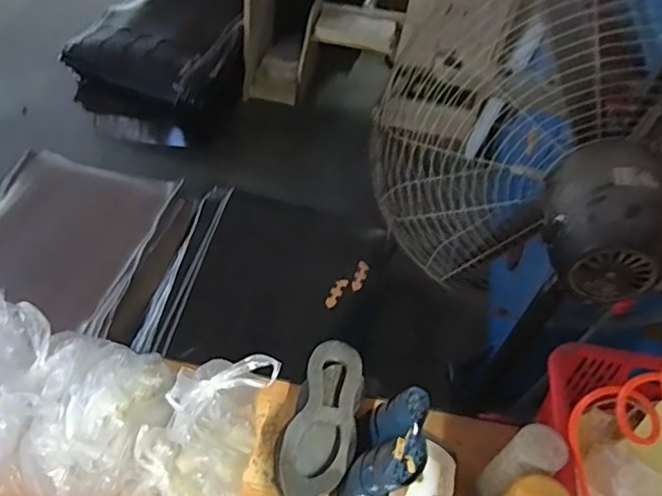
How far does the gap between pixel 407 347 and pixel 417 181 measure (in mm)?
1194

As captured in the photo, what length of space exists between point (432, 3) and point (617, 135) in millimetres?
1921

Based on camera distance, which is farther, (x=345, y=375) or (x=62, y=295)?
(x=62, y=295)

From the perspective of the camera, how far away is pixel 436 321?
81.57 inches

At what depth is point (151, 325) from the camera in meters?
1.589

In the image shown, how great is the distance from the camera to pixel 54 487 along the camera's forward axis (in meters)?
0.681

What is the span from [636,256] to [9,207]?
192.4cm

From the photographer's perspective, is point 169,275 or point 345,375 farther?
point 169,275

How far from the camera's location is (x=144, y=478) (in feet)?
2.500

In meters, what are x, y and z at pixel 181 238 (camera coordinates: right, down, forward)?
(-0.512, -0.026, 1.881)

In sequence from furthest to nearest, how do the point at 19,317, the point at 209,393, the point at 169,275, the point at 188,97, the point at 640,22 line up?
the point at 188,97 > the point at 169,275 > the point at 640,22 > the point at 19,317 > the point at 209,393

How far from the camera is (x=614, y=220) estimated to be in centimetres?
73.9

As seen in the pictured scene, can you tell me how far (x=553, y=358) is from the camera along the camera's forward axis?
91.3 cm

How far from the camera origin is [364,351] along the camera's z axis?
2.070 meters

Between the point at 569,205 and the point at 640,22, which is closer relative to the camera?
the point at 569,205

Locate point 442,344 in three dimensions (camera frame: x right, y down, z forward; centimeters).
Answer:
(39.3, 36.2, 207.6)

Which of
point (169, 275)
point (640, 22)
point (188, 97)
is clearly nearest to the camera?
point (640, 22)

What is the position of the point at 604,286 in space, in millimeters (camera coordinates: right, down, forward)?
(354, 58, 795)

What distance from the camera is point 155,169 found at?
101.89 inches

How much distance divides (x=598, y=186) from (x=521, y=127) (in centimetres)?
14.8

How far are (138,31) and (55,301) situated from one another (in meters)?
1.550

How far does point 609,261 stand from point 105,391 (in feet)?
2.239

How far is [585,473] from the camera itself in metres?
0.814
